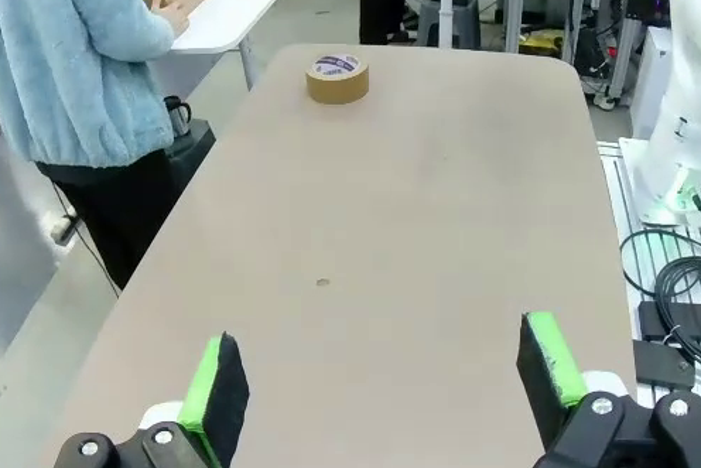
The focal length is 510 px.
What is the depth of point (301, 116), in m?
0.837
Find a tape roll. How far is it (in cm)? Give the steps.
Location: (338, 77)
Opposite edges: (307, 79), (368, 79)
Span in the image = 368 - 307 = 61 px
Physical span: about 10.4 cm
Distance from the camera = focal length * physical span / span in the image = 510 * 10.4 / 61 = 87.0 cm
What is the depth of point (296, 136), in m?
0.798
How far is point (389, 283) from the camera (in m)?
0.574
